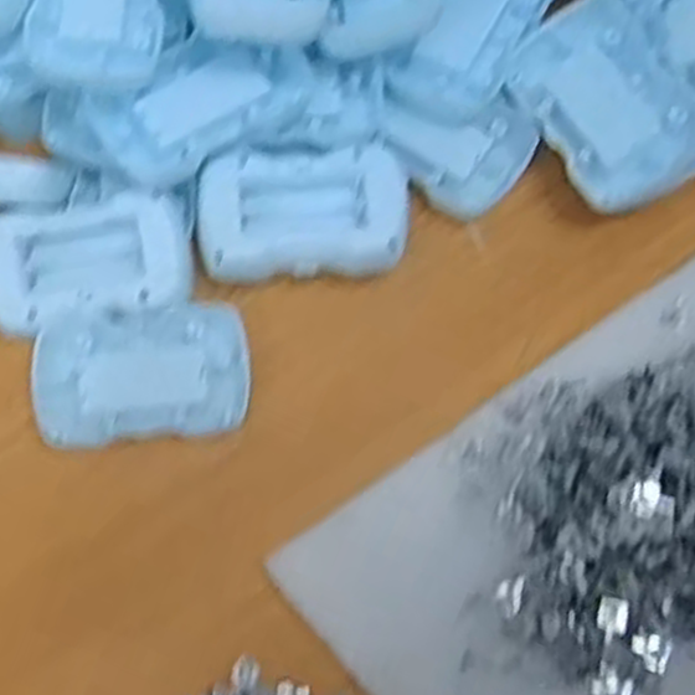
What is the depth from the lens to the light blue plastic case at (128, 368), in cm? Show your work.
Edge pixels: (31, 388), (251, 366)
Physical span parallel to the image plane: about 9.3 cm
Span in pixels = sqrt((251 - 31)^2 + (388 - 366)^2) = 221 px
Focal length: about 990 px
Distance from the camera = focal length * physical span / span in pixels = 990 * 9.3 / 221 = 41.7 cm
